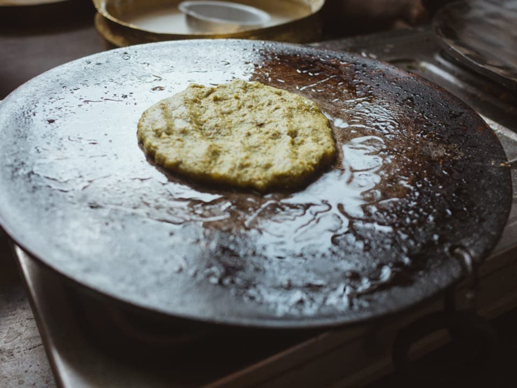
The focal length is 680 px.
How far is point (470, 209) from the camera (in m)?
0.495
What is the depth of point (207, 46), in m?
0.670
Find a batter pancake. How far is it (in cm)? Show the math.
Location: (239, 134)
Edges: (139, 128), (333, 143)
Span in the image = √((333 - 139)² + (143 - 128)²) = 195 px
Actual span ≈ 15.7 cm
Distance = focal length · actual span / span in the image = 680 · 15.7 / 195 = 54.7 cm
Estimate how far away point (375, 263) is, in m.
0.456
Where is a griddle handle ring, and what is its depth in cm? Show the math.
Location: (456, 332)
Edges: (391, 354), (493, 328)
Span in the image = √((493 - 391)² + (354 - 328)²) = 105 px
Actual span ≈ 6.9 cm
Distance = focal length · actual span / span in the image = 680 · 6.9 / 105 = 44.7 cm
